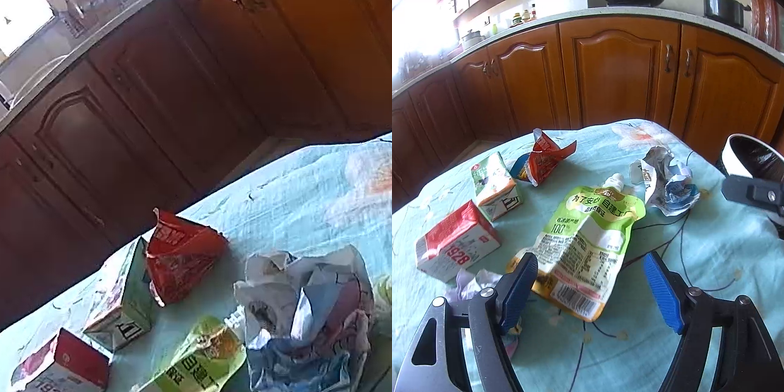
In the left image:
farther item, the crumpled paper at pixel (310, 336) vs the surface at (175, 268)	the surface at (175, 268)
measured depth of the surface at (22, 358)	46cm
farther one between the surface at (241, 107) and the surface at (356, 364)	the surface at (241, 107)
camera-to-surface at (44, 335) distance	45cm
sensor-to-surface at (165, 98) distance	148cm
the surface at (112, 93) distance to camera	143cm
